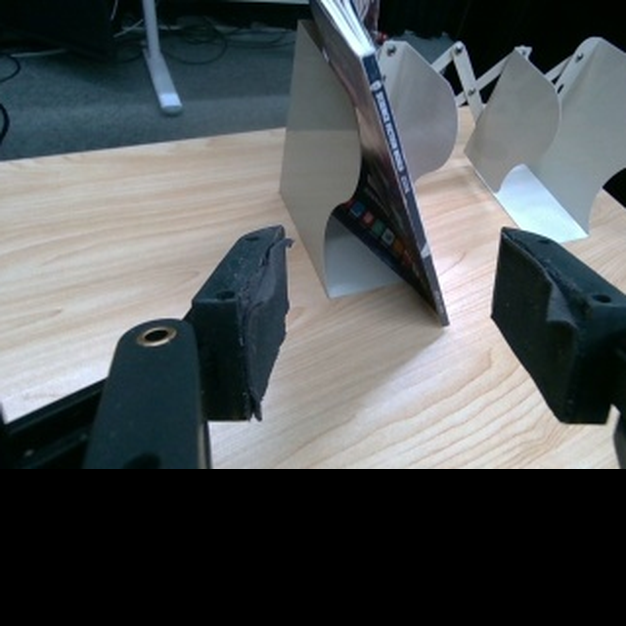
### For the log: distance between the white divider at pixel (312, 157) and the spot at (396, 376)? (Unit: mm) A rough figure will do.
Approx. 182 mm

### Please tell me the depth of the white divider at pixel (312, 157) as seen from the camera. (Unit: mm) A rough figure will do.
Approx. 333 mm

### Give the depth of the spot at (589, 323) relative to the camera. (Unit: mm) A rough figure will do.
Approx. 65 mm

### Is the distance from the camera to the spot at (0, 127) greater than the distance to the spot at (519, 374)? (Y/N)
Y

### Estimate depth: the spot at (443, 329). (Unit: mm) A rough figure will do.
Approx. 358 mm

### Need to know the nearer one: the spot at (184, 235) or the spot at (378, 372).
The spot at (378, 372)

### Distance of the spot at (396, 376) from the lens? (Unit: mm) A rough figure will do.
Approx. 324 mm

